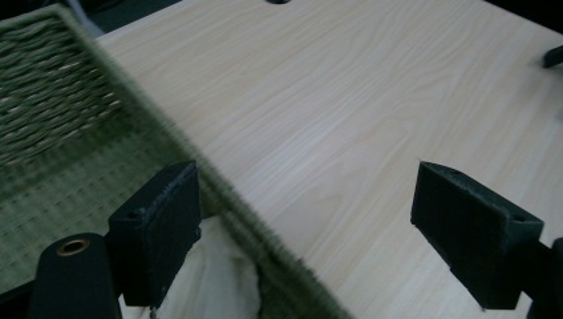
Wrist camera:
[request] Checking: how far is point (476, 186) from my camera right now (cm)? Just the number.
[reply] 8
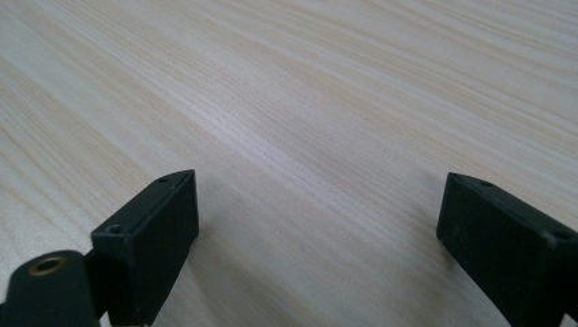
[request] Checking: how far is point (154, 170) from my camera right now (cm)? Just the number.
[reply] 11
